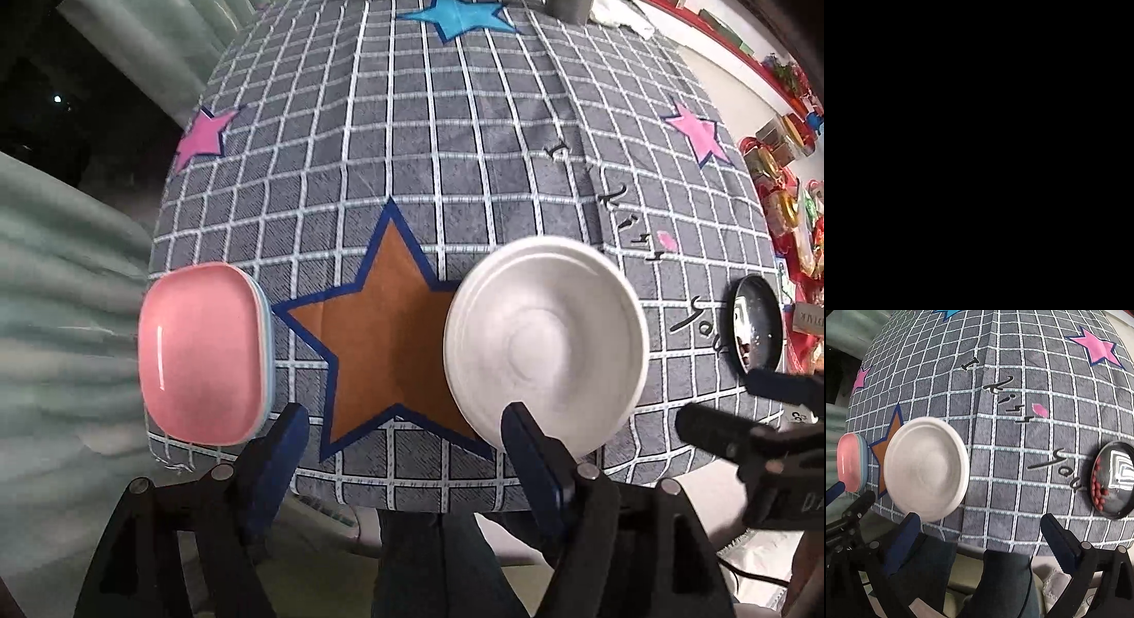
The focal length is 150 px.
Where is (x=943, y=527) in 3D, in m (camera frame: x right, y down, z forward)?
(-0.056, 0.097, 0.206)

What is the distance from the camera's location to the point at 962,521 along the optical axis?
19.9 centimetres

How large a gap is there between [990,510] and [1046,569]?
81.5 cm

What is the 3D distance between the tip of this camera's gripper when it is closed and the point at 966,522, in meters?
0.077

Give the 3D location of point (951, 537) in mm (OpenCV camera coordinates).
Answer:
(-44, 114, 202)

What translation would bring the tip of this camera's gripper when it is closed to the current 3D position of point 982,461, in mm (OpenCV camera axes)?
(2, -45, 66)

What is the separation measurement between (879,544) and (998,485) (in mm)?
156

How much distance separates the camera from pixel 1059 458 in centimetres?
16.9

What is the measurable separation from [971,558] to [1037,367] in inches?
31.17

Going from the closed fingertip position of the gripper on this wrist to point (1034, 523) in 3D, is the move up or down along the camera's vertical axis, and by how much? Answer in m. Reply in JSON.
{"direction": "down", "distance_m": 0.037}

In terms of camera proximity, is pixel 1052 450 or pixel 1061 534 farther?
pixel 1052 450

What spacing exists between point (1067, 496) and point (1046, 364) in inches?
7.67

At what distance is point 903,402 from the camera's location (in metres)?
0.232

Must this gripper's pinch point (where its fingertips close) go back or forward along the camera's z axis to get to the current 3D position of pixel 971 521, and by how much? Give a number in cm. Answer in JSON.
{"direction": "forward", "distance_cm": 6.4}

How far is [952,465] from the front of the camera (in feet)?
0.644

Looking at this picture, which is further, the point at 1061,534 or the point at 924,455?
the point at 924,455

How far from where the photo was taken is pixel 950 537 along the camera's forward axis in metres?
0.202

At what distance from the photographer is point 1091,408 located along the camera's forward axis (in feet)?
0.496

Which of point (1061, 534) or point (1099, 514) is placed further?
point (1099, 514)

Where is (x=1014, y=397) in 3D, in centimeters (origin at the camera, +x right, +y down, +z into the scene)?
(4.6, -9.0, 18.0)

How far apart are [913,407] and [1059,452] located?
24.3 centimetres

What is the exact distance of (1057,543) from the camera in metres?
0.073

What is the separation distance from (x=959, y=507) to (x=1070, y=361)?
0.289 meters

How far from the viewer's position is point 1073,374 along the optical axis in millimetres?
155

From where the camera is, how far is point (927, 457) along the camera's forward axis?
0.206m
